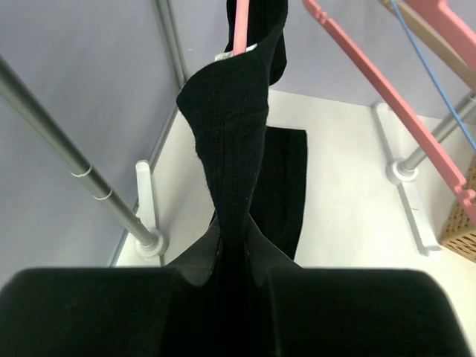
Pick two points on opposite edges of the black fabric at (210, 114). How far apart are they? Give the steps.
Physical size ≈ 3.5 cm
Edges: (181, 110), (264, 124)
Apparent size = √((264 − 181)² + (124 − 110)²) = 84 px
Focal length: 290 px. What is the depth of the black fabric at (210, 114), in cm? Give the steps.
Depth = focal length × physical size / apparent size = 290 × 3.5 / 84 = 12.1 cm
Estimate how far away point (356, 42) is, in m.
0.58
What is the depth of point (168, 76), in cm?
70.9
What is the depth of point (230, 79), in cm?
11.7
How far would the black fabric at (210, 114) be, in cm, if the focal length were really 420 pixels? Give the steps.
Depth = focal length × physical size / apparent size = 420 × 3.5 / 84 = 17.5 cm
